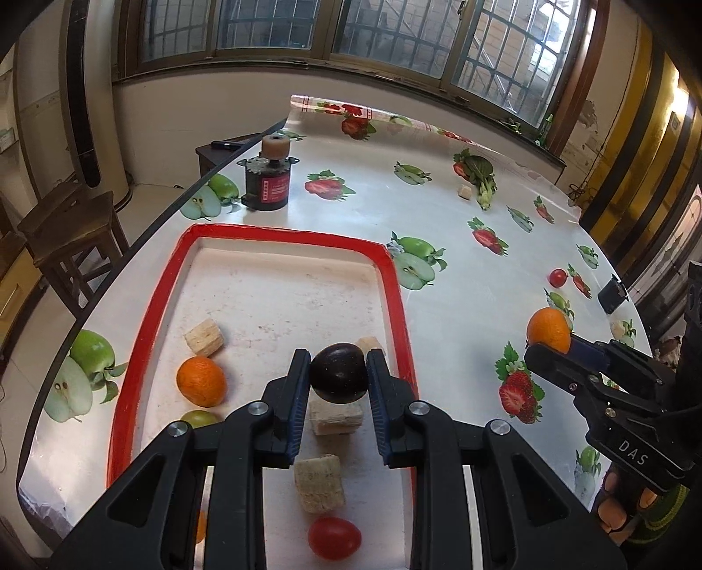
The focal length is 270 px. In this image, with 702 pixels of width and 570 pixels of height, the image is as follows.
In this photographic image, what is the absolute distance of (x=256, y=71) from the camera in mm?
976

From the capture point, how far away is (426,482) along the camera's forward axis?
0.050 m

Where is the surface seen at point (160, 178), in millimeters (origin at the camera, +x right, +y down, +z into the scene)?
(-1266, -781, 1518)

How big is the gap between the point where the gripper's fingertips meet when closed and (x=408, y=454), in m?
0.069

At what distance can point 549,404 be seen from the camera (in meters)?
0.212

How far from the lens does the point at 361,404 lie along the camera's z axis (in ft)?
0.628

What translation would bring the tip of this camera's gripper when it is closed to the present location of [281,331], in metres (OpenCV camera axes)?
(-0.046, 0.002, 0.088)

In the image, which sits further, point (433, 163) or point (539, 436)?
point (433, 163)

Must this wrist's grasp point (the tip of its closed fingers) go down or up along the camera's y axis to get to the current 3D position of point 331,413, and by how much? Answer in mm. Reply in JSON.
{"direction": "down", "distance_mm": 45}

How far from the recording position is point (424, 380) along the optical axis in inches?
8.49

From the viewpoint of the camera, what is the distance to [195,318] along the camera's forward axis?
8.24 inches

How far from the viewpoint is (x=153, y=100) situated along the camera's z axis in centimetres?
105.2

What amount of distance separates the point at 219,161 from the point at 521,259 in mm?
1070

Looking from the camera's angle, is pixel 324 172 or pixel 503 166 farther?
pixel 503 166

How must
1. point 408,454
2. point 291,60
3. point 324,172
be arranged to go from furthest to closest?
point 291,60, point 324,172, point 408,454

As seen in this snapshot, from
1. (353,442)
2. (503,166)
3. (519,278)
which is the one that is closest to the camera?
(353,442)

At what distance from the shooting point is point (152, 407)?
0.503 feet

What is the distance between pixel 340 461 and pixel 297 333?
0.356ft

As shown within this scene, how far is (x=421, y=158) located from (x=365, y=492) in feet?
1.964

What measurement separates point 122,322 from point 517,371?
392mm

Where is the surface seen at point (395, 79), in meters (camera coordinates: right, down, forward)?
(0.277, -0.992, 0.986)

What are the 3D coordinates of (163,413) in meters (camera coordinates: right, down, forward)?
(-0.128, 0.093, 0.153)

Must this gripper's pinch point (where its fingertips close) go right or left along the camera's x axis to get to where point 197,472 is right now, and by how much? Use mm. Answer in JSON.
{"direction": "left", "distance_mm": 43}

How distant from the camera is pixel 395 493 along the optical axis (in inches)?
5.89

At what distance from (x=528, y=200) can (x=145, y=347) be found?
801 mm

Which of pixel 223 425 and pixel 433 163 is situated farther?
pixel 433 163

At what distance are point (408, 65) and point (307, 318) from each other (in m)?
1.474
